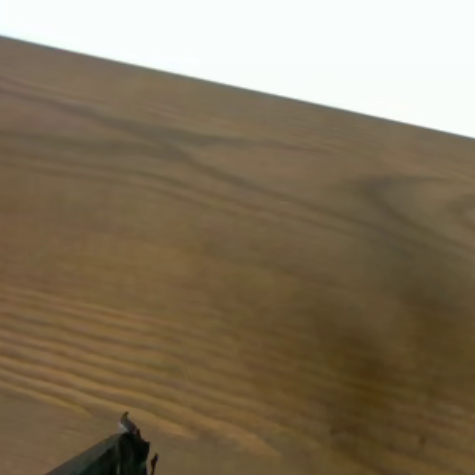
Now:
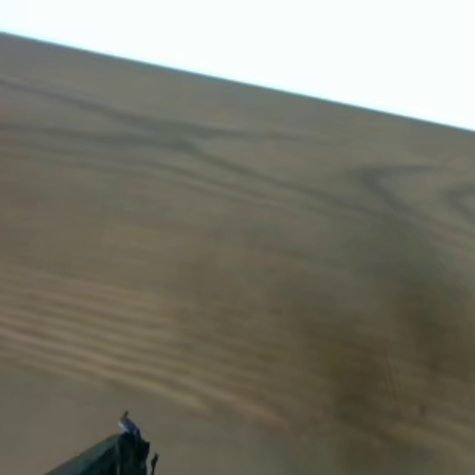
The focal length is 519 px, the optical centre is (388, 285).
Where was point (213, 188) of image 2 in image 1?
[205, 199]
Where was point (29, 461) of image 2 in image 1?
out of view
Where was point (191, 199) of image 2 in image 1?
[181, 210]
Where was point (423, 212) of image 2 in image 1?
[425, 225]
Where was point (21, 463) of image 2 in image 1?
out of view
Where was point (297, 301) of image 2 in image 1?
[291, 320]
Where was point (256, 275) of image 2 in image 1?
[248, 293]
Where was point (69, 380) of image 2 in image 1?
[46, 406]
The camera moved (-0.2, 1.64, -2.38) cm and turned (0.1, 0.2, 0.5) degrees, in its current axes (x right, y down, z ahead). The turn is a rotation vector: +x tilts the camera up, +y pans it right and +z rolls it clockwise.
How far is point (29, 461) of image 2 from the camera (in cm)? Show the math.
In image 1: out of view, so can't triangulate
Depth ≈ 34.2 cm
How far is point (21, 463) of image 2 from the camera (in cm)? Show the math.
In image 1: out of view, so can't triangulate
Depth ≈ 34.1 cm
